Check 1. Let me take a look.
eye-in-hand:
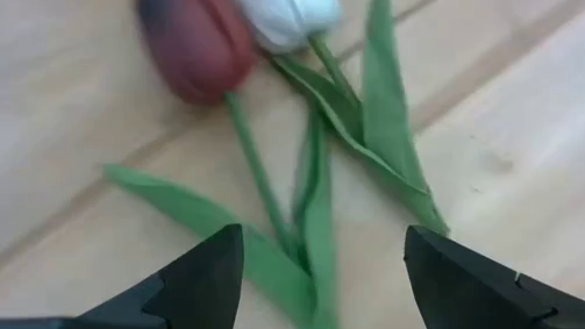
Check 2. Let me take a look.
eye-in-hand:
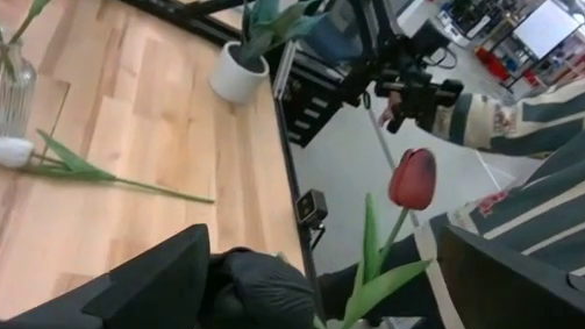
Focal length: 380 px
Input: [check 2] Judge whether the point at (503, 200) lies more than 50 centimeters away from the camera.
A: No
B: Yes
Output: B
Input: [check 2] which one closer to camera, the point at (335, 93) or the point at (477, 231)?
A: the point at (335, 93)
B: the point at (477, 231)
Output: B
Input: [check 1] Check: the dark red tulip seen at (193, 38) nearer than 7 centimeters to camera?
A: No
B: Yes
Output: A
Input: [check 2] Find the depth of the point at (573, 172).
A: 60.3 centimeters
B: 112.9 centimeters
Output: A
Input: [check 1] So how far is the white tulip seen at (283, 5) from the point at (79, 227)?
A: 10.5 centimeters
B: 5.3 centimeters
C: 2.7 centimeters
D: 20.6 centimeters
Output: A
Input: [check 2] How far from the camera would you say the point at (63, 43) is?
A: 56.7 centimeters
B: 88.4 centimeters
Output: A
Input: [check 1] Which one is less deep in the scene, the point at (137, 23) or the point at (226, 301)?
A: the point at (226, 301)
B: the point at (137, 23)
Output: A
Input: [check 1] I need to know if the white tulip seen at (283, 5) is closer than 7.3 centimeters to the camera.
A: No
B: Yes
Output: A
